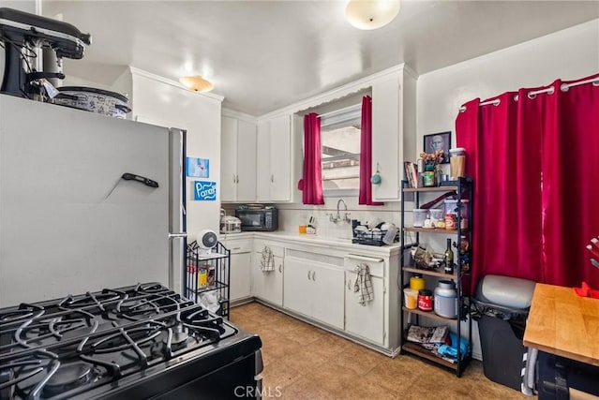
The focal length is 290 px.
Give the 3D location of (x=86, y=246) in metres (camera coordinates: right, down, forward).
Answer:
(-0.78, 0.17, 1.07)

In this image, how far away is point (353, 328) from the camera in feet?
8.62

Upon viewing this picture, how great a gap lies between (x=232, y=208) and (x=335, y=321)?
2120 mm

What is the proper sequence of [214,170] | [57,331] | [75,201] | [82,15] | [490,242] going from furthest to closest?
1. [214,170]
2. [490,242]
3. [82,15]
4. [75,201]
5. [57,331]

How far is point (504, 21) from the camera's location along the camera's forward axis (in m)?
1.94

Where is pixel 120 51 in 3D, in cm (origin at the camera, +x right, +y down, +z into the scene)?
(-145, -121, 236)

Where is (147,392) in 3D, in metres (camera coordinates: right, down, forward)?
(-0.28, 0.36, 0.54)

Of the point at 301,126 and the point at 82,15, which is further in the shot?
the point at 301,126

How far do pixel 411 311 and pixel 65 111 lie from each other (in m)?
2.54

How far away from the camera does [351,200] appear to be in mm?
3311

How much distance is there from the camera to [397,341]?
2490 mm

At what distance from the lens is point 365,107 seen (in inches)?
117

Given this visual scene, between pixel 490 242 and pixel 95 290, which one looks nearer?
pixel 95 290

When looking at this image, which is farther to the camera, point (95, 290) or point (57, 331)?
point (95, 290)

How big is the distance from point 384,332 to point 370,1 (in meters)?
2.34

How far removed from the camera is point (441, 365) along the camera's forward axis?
225 centimetres

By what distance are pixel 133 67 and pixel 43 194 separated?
2.16 metres

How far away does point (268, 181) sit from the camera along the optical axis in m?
3.97

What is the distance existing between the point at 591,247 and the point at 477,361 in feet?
4.22

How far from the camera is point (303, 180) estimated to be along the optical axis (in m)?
3.66

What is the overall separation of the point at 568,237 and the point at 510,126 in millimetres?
855

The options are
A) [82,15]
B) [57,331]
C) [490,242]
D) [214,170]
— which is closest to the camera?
[57,331]

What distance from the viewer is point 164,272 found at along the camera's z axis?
1310 mm
